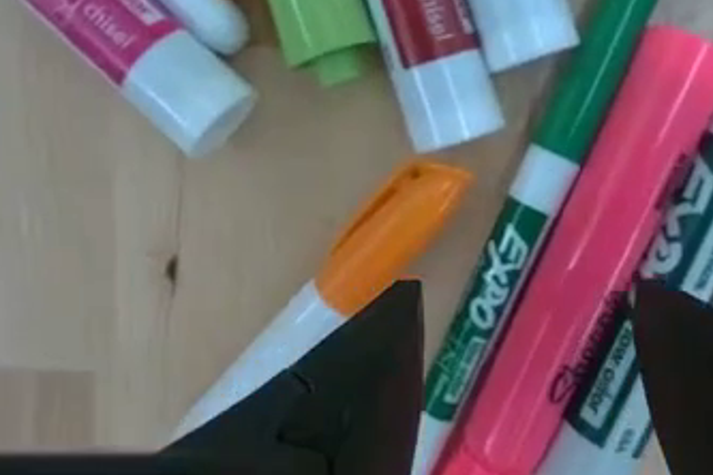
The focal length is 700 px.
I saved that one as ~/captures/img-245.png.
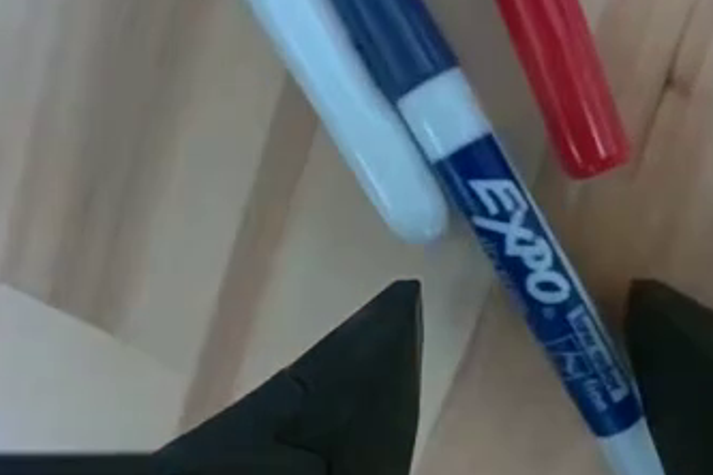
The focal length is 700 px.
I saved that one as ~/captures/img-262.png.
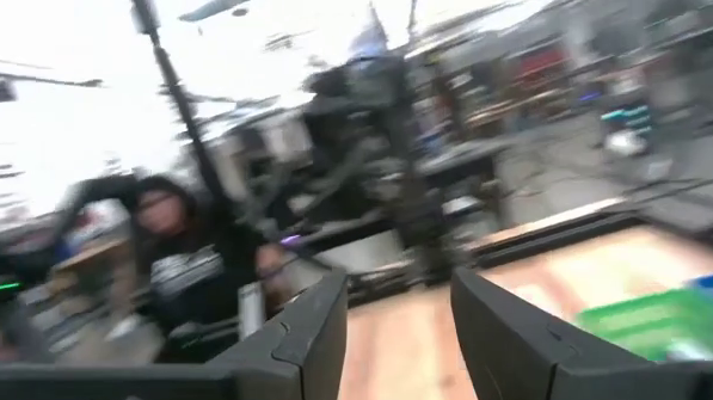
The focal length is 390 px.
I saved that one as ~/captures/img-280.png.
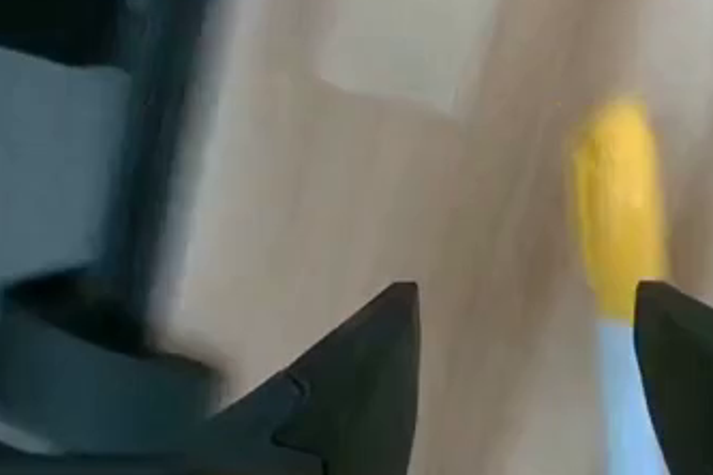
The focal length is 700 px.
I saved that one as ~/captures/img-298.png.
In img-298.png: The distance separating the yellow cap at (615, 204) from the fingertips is 0.026 meters.
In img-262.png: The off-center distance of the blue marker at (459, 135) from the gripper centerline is 0.011 meters to the left.
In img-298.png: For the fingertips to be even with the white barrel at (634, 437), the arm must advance 0.009 meters.
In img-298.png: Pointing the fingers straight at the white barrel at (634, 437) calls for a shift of 0.022 meters to the right and 0.034 meters down.
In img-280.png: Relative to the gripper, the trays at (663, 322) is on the right.
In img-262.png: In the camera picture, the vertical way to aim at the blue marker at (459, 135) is up.
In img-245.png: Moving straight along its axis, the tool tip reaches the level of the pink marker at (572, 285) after 0.023 meters.
